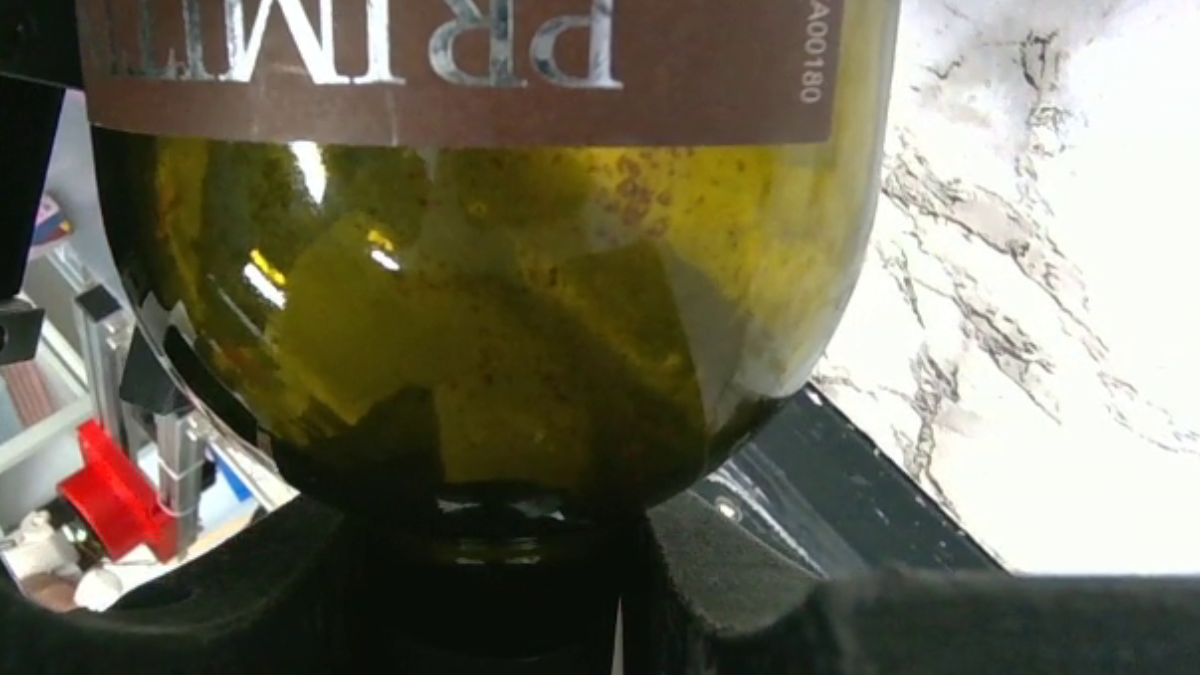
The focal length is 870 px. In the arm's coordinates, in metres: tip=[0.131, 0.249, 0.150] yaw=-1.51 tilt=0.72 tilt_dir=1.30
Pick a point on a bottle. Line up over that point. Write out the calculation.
Bottle: pixel (490, 66)
Where the gripper would land: (855, 143)
Error right in the image ≈ 0.029 m, ignoring height (the point only appears left of the landing spot because of the viewpoint)
Error up in the image ≈ 0.080 m
Image right, in the arm's axes = (cos(yaw), sin(yaw)) = (cos(-1.51), sin(-1.51)) = (0.061, -0.998)
Image up, in the arm's axes = (-sin(yaw), cos(yaw)) = (0.998, 0.061)
Move = error right × image right + error up × image up = 0.029 × (0.061, -0.998) + 0.080 × (0.998, 0.061) = (0.082, -0.024) m
New position = tip + move = (0.131, 0.249) + (0.082, -0.024) = (0.213, 0.225) m
Distance to move = √(0.082² + (-0.024)²) = 0.085 m
Already lined up (within 0.02 m)? 0.085 ≥ 0.02, so no
